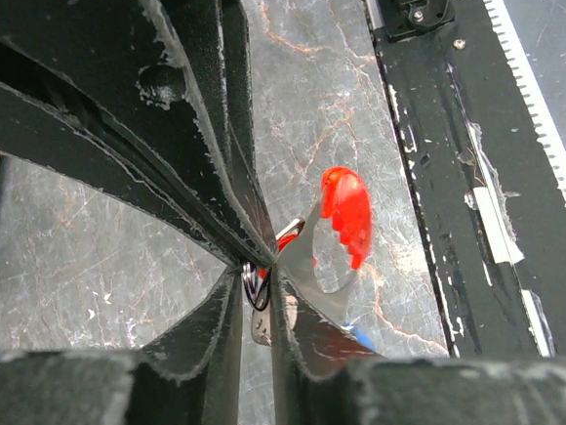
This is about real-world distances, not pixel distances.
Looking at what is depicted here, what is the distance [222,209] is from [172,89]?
0.127ft

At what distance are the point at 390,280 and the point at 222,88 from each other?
308mm

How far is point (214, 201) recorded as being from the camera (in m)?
0.10

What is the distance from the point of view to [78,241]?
1.592 ft

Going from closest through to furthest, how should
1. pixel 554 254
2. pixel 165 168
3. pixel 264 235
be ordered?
pixel 165 168 < pixel 264 235 < pixel 554 254

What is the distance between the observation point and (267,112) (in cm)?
47.7

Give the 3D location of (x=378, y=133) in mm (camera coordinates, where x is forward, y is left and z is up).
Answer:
(431, -95, 79)

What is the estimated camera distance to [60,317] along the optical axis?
456mm

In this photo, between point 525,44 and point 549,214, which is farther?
point 525,44

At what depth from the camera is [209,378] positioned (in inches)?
2.42

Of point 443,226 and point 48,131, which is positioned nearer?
point 48,131

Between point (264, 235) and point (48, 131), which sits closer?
point (48, 131)

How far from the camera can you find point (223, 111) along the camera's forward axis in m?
0.10

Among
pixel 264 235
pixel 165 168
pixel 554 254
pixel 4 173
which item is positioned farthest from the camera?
pixel 4 173

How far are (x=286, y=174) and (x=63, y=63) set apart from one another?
0.39 metres

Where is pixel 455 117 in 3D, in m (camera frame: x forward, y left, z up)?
(0.415, -0.165, 0.091)

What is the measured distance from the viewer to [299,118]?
1.519ft

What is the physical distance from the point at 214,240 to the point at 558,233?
0.34m

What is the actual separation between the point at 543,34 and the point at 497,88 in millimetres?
71

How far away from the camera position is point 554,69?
1.327 ft

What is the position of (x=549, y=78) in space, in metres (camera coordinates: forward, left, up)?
(0.402, -0.246, 0.123)

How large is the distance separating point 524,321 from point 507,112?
189 mm

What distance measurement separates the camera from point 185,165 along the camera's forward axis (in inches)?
3.52
